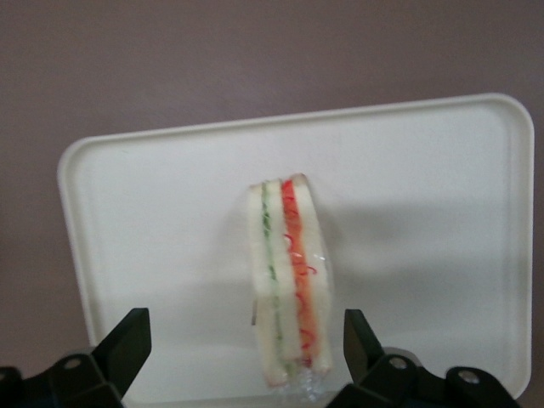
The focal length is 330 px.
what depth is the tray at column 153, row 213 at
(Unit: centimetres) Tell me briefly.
Close to 28.2 centimetres.

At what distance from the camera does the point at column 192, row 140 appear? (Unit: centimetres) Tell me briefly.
Close to 27.2 centimetres.

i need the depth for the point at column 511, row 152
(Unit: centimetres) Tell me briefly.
Approximately 26.4 centimetres.

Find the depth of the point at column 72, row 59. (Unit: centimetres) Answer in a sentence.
I'd say 26.9 centimetres.

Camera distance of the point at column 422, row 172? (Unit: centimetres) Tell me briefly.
Around 27.0 centimetres.

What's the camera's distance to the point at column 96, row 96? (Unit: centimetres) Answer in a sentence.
It's roughly 27.2 centimetres from the lens.

